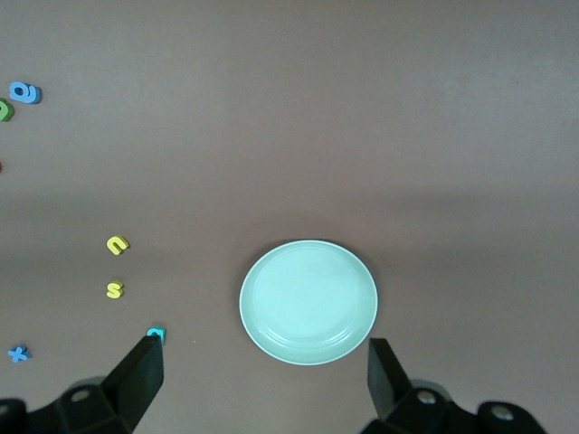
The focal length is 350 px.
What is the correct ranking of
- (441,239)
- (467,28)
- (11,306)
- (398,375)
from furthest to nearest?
(11,306) > (441,239) > (467,28) > (398,375)

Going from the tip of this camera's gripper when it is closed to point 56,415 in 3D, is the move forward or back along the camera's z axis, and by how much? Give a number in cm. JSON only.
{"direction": "back", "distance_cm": 6.5}

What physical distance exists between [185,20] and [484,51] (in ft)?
1.24

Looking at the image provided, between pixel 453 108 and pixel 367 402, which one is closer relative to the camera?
pixel 453 108

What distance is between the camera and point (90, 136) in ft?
1.54

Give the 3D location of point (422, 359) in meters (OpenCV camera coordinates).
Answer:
(0.207, 0.222, 0.548)

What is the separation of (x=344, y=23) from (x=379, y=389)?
43.2 centimetres

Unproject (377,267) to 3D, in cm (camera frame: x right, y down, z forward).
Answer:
(12.6, 7.1, 51.1)

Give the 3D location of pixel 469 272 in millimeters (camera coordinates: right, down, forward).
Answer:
(261, 80, 512)

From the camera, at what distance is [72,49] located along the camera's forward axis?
0.44 meters

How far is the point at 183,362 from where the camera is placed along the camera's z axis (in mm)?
556

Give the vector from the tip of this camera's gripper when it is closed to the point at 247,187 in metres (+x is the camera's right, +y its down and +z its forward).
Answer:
(-0.050, -0.102, 0.321)

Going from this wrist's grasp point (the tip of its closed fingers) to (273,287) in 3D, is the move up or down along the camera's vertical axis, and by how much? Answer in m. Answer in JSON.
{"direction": "down", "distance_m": 0.042}

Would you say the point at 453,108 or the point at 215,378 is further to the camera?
the point at 215,378

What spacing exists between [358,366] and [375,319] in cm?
8.7

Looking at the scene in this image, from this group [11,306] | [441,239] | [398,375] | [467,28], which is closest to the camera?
[398,375]

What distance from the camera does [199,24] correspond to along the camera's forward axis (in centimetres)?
43.4

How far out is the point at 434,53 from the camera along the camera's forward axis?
0.44 meters

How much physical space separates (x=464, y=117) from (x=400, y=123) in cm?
8.5

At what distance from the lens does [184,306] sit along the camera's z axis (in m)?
0.53

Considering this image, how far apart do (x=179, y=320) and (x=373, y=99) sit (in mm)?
427

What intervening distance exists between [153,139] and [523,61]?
491mm

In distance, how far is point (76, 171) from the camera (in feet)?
1.58

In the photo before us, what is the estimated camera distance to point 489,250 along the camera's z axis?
0.50 metres

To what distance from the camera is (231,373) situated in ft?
1.84

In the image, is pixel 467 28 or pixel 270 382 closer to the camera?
pixel 467 28

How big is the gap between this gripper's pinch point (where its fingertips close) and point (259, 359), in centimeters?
42.4
